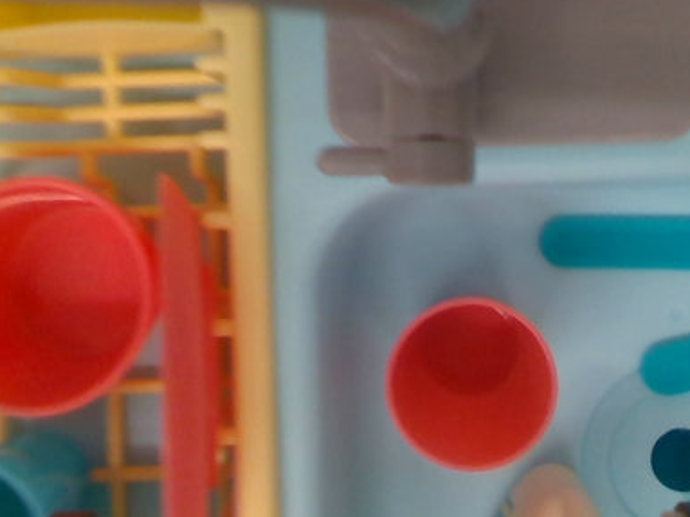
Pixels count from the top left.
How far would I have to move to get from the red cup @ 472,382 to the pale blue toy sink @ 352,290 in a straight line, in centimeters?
Somewhere around 4.7 cm.
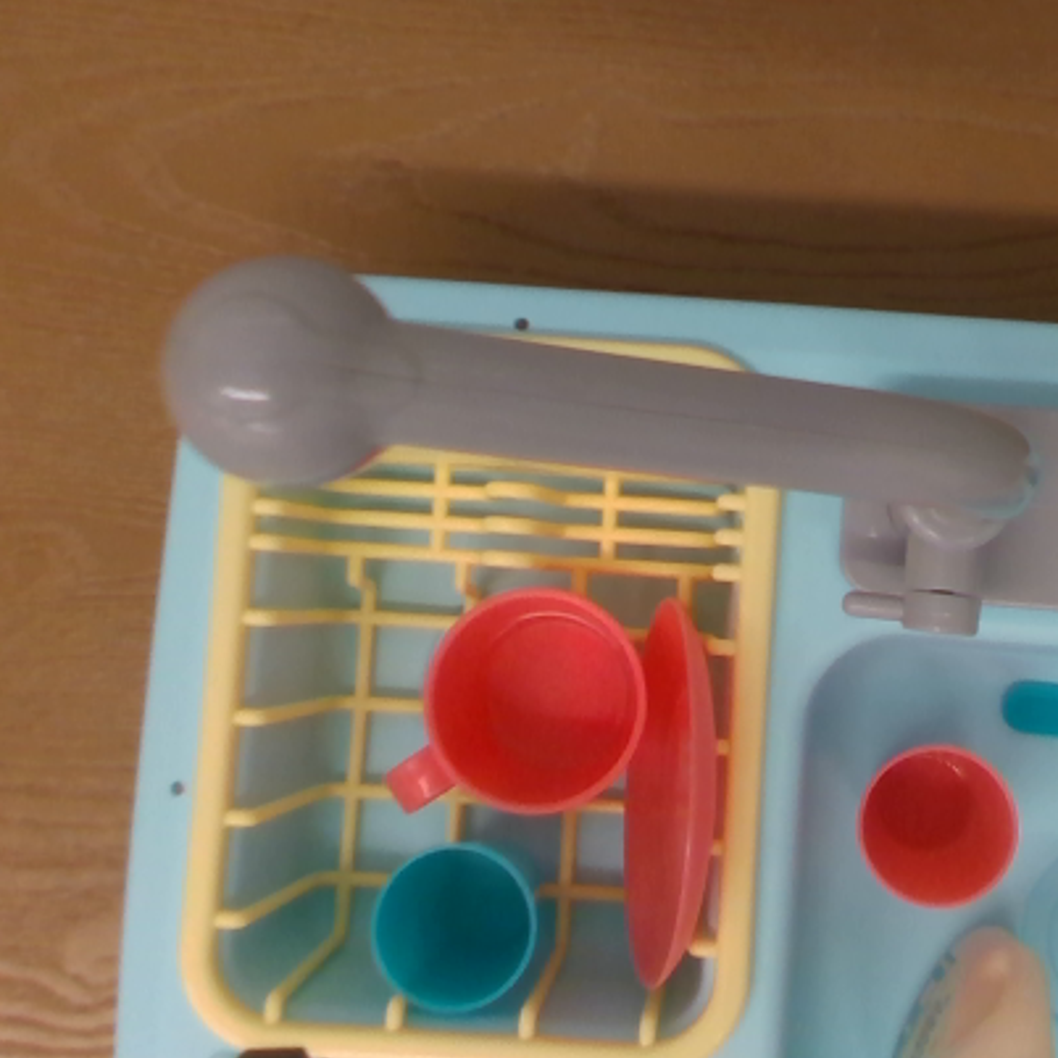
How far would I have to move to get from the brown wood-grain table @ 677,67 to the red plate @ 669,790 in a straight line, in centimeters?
Somewhere around 24.4 cm.
